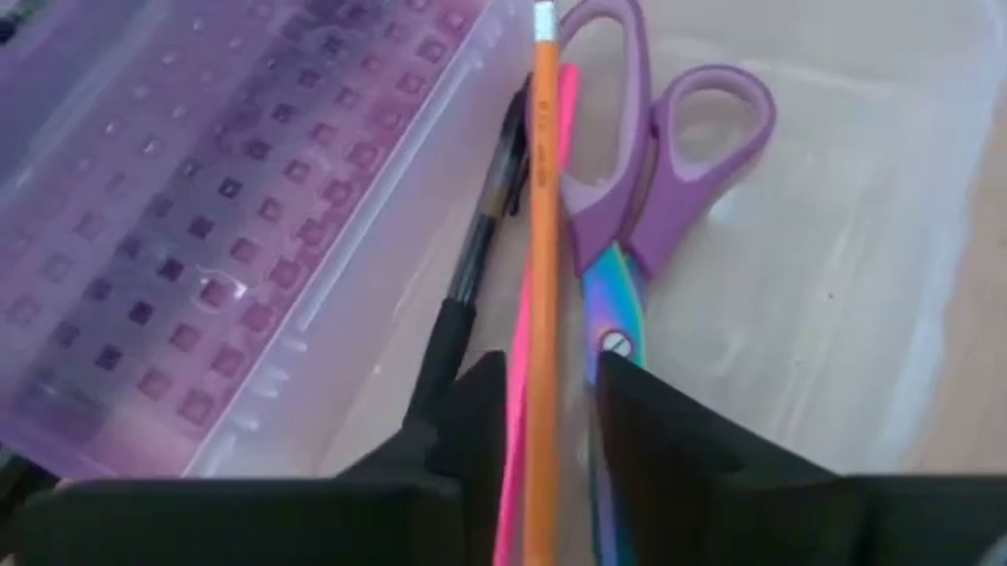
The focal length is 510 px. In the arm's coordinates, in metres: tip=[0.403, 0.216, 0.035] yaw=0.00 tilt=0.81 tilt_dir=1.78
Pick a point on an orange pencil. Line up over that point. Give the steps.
Orange pencil: at (543, 236)
Spot straight below the gripper: (568, 402)
Offset right in the picture ≈ -0.003 m
Offset up in the picture ≈ 0.043 m
Picture right, in the arm's axes = (cos(yaw), sin(yaw)) = (cos(0.00), sin(0.00)) = (1.000, 0.000)
Picture up, in the arm's axes = (-sin(yaw), cos(yaw)) = (0.000, 1.000)
Move = offset right · picture right + offset up · picture up = -0.003 · (1.000, 0.000) + 0.043 · (0.000, 1.000) = (-0.003, 0.043) m
New position = tip + move = (0.403, 0.216) + (-0.003, 0.043) = (0.400, 0.259) m
Length of the move = √((-0.003)² + 0.043²) = 0.043 m
Lined up to begin with (within 0.02 m)? 0.043 ≥ 0.02, so no
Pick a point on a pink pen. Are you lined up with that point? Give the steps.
Pink pen: at (518, 411)
Spot straight below the gripper: (568, 402)
Offset right in the picture ≈ -0.013 m
Offset up in the picture ≈ -0.001 m
Picture right, in the arm's axes = (cos(yaw), sin(yaw)) = (cos(0.00), sin(0.00)) = (1.000, 0.000)
Picture up, in the arm's axes = (-sin(yaw), cos(yaw)) = (0.000, 1.000)
Move = offset right · picture right + offset up · picture up = -0.013 · (1.000, 0.000) + (-0.001) · (0.000, 1.000) = (-0.013, -0.001) m
New position = tip + move = (0.403, 0.216) + (-0.013, -0.001) = (0.390, 0.215) m
Length of the move = √((-0.013)² + (-0.001)²) = 0.013 m
Lined up (within 0.02 m)? 0.013 < 0.02, so yes
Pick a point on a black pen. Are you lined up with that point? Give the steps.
Black pen: at (480, 236)
Spot straight below the gripper: (568, 402)
Offset right in the picture ≈ -0.024 m
Offset up in the picture ≈ 0.053 m
Picture right, in the arm's axes = (cos(yaw), sin(yaw)) = (cos(0.00), sin(0.00)) = (1.000, 0.000)
Picture up, in the arm's axes = (-sin(yaw), cos(yaw)) = (0.000, 1.000)
Move = offset right · picture right + offset up · picture up = -0.024 · (1.000, 0.000) + 0.053 · (0.000, 1.000) = (-0.024, 0.053) m
New position = tip + move = (0.403, 0.216) + (-0.024, 0.053) = (0.379, 0.269) m
Length of the move = √((-0.024)² + 0.053²) = 0.058 m
Lined up (within 0.02 m)? 0.058 ≥ 0.02, so no
